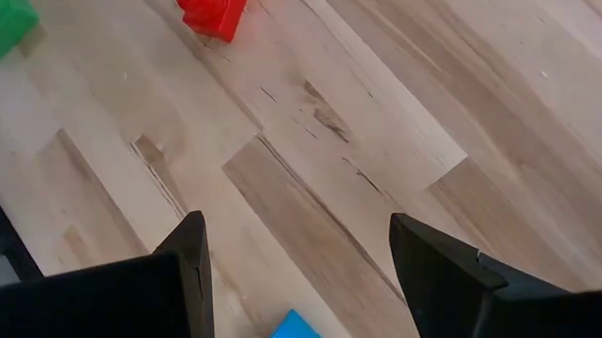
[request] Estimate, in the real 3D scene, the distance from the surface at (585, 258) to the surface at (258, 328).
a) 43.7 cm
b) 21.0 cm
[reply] b) 21.0 cm
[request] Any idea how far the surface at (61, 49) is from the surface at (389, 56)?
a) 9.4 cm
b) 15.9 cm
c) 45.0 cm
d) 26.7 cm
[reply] d) 26.7 cm
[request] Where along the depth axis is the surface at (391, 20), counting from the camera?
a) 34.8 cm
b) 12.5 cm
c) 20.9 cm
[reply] c) 20.9 cm
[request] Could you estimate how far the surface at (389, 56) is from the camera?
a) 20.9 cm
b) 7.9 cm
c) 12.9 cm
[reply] a) 20.9 cm
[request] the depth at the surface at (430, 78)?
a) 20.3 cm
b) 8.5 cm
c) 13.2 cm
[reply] a) 20.3 cm
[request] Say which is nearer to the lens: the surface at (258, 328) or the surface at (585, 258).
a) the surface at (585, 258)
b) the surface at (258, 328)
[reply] a) the surface at (585, 258)
